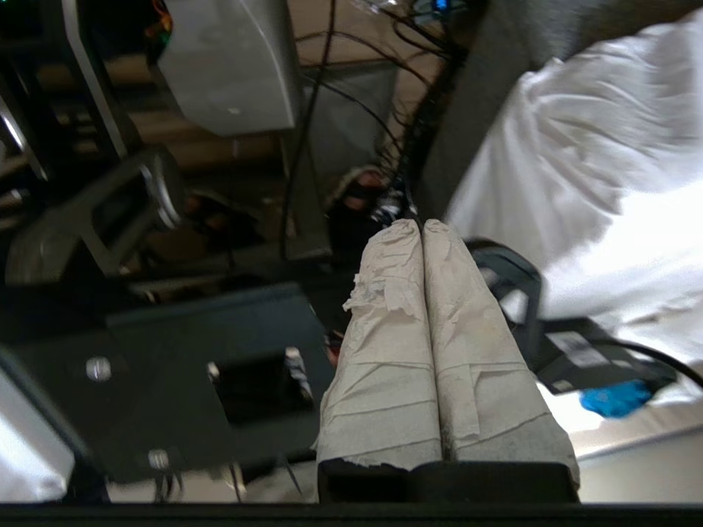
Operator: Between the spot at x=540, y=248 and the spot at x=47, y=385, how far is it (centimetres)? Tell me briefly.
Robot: Close to 63.3 cm.
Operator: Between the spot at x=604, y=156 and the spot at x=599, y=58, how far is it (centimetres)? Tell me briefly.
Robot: Close to 13.5 cm.
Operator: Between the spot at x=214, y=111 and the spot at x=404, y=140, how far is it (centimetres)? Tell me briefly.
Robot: Close to 55.6 cm.
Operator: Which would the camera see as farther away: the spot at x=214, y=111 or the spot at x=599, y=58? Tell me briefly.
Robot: My answer is the spot at x=214, y=111.
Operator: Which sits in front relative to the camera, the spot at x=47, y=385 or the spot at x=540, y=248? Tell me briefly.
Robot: The spot at x=47, y=385.
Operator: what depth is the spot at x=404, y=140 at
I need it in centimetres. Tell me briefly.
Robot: It's roughly 114.5 cm from the lens.
